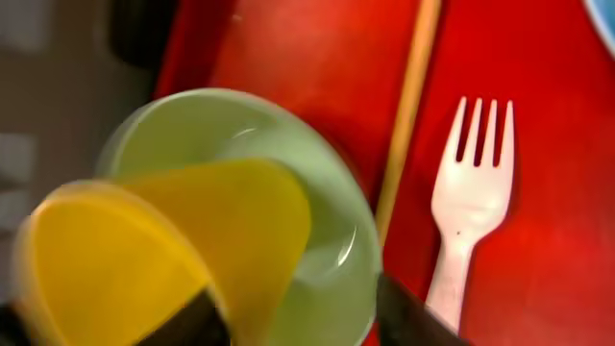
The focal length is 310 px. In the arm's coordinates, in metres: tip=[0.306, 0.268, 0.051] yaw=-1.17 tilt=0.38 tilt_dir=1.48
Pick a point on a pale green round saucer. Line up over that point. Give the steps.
Pale green round saucer: at (322, 245)
Going straight down, the gripper lands at: (340, 227)
Gap right in the picture ≈ -0.008 m
Gap up in the picture ≈ -0.011 m
Picture right, in the arm's axes = (cos(yaw), sin(yaw)) = (cos(-1.17), sin(-1.17)) = (0.390, -0.921)
Picture up, in the arm's axes = (-sin(yaw), cos(yaw)) = (0.921, 0.390)
Move = gap right · picture right + gap up · picture up = -0.008 · (0.390, -0.921) + (-0.011) · (0.921, 0.390) = (-0.013, 0.003) m
Target = tip + move = (0.306, 0.268) + (-0.013, 0.003) = (0.293, 0.271) m
Length of the move = √((-0.013)² + 0.003²) = 0.013 m
Already lined up (within 0.02 m)? 0.013 < 0.02, so yes
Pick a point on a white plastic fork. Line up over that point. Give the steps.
White plastic fork: at (469, 197)
Going straight down, the gripper lands at: (340, 227)
Gap right in the picture ≈ 0.049 m
Gap up in the picture ≈ 0.019 m
Picture right, in the arm's axes = (cos(yaw), sin(yaw)) = (cos(-1.17), sin(-1.17)) = (0.390, -0.921)
Picture up, in the arm's axes = (-sin(yaw), cos(yaw)) = (0.921, 0.390)
Move = gap right · picture right + gap up · picture up = 0.049 · (0.390, -0.921) + 0.019 · (0.921, 0.390) = (0.037, -0.038) m
Target = tip + move = (0.306, 0.268) + (0.037, -0.038) = (0.343, 0.230) m
Length of the move = √(0.037² + (-0.038)²) = 0.053 m
Already lined up (within 0.02 m)? 0.053 ≥ 0.02, so no
